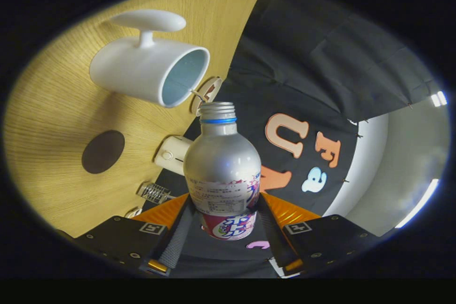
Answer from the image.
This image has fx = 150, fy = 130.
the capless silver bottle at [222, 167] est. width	58 mm
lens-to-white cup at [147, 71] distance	86 mm
